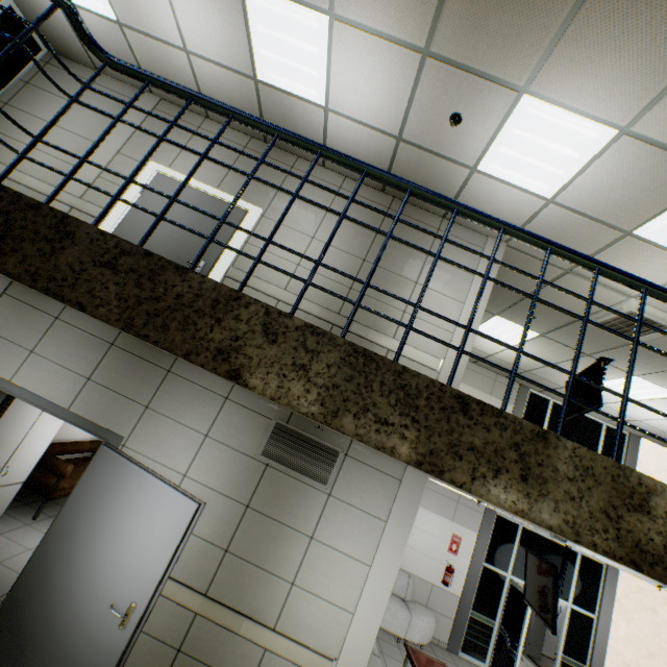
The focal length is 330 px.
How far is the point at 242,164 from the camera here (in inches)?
202

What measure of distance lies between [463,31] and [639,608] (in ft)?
41.4

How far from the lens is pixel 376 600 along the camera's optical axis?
3646 millimetres

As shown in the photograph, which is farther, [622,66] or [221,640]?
[221,640]

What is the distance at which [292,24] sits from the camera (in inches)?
138

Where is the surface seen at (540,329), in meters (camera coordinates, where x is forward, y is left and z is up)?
(6.70, -4.16, 0.07)

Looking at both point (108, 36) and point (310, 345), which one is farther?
point (108, 36)

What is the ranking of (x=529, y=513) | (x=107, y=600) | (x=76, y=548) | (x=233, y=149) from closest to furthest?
(x=529, y=513)
(x=233, y=149)
(x=107, y=600)
(x=76, y=548)

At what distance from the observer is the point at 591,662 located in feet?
25.8

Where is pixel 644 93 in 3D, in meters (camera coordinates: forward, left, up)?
(2.82, -2.63, 2.03)

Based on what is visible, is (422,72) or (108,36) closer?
(422,72)

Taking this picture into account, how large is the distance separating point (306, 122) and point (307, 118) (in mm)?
74

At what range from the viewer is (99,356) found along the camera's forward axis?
13.7 ft

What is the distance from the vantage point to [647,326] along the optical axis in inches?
62.0

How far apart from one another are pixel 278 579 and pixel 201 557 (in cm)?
89

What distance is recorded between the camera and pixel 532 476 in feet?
3.61

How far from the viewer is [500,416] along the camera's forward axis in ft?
3.77

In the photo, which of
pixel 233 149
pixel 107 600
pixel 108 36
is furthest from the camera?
pixel 108 36

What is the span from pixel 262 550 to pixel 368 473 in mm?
1456

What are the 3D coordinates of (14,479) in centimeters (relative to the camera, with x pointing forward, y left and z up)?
(498, 477, -219)

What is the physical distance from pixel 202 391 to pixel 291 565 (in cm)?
224

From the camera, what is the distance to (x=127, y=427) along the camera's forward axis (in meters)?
3.98

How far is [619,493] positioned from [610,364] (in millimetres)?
7346
